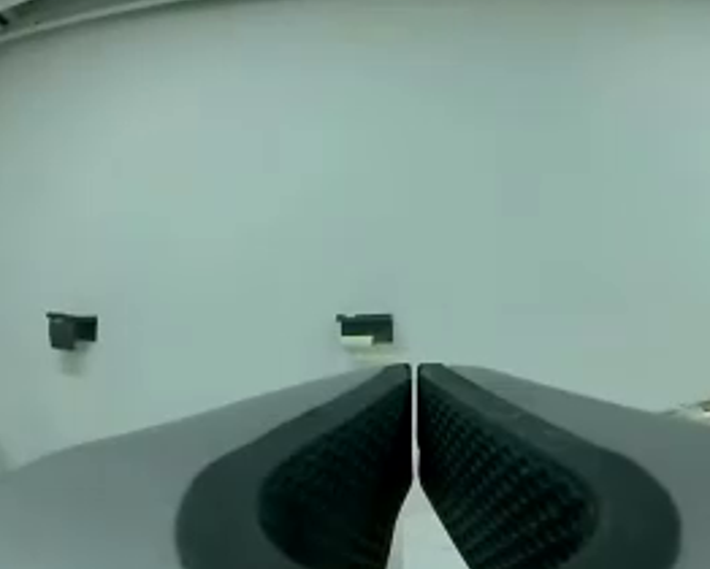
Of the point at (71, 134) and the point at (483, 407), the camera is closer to the point at (483, 407).
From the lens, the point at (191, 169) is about 1.62 m away.
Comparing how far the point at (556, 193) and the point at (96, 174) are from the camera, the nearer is the point at (556, 193).
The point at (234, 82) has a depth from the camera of 1.61 m.
